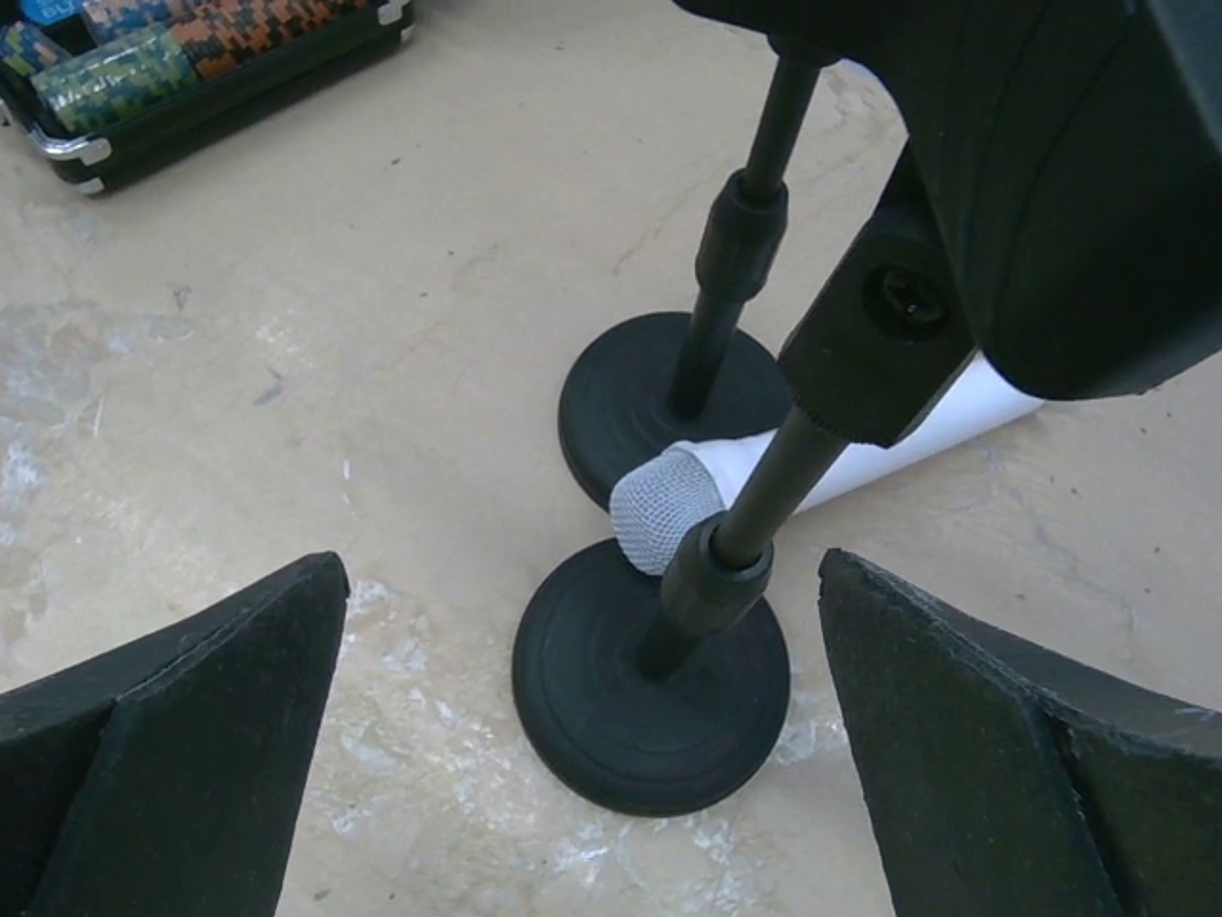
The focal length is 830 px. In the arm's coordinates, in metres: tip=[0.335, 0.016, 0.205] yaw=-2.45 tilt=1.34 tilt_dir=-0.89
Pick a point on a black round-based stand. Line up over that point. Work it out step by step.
Black round-based stand: at (646, 744)
Spot straight below the gripper: (548, 792)
Gap right in the picture ~ 0.036 m
Gap up in the picture ~ 0.015 m
Picture right, in the arm's axes = (cos(yaw), sin(yaw)) = (cos(-2.45), sin(-2.45)) = (-0.770, -0.638)
Picture up, in the arm's axes = (-sin(yaw), cos(yaw)) = (0.638, -0.770)
Move = gap right * picture right + gap up * picture up = 0.036 * (-0.770, -0.638) + 0.015 * (0.638, -0.770) = (-0.018, -0.035) m
Target = tip + move = (0.335, 0.016) + (-0.018, -0.035) = (0.317, -0.019) m
Length of the move = sqrt((-0.018)**2 + (-0.035)**2) = 0.039 m
Lined up to begin with (within 0.02 m)? 0.039 >= 0.02, so no
